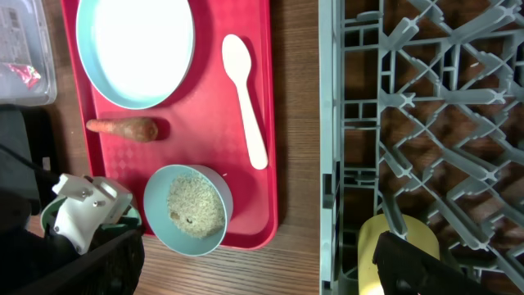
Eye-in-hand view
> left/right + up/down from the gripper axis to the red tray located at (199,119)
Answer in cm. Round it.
8 cm left / 4 cm down
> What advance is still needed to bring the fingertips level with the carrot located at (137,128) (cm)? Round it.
25 cm
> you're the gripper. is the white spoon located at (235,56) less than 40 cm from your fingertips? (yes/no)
yes
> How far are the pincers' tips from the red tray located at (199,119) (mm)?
275 mm
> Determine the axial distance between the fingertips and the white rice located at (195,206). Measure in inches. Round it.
9 in
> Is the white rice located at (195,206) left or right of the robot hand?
left
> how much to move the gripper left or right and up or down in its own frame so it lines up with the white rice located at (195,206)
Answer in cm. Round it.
9 cm left / 15 cm down
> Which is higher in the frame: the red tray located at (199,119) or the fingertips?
the red tray located at (199,119)
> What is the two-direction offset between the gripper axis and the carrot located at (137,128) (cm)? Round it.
16 cm left / 5 cm down
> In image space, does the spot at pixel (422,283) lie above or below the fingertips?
below
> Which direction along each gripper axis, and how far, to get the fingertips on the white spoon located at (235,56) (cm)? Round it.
3 cm left / 4 cm up / 25 cm forward
